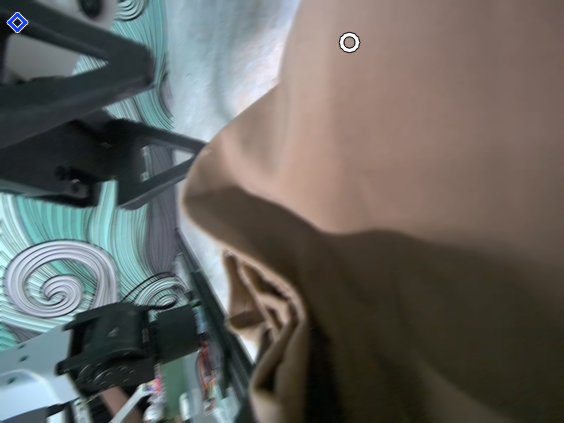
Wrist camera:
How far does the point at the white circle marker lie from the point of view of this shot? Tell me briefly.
It's roughly 0.075 metres from the lens.
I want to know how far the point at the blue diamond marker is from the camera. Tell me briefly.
Its depth is about 0.085 metres.
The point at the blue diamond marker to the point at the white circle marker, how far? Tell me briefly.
Estimated: 0.120 metres.
